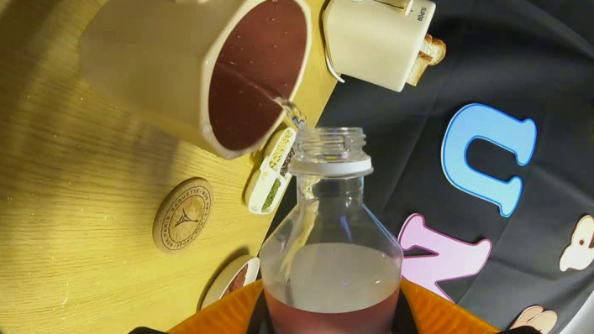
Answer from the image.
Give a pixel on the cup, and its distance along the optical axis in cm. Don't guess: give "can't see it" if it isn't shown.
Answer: (187,58), 7.0 centimeters
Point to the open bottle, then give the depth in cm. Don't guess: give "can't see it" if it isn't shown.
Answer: (332,250), 9.7 centimeters
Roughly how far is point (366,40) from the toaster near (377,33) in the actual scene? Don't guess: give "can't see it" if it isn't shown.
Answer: 2.4 centimeters
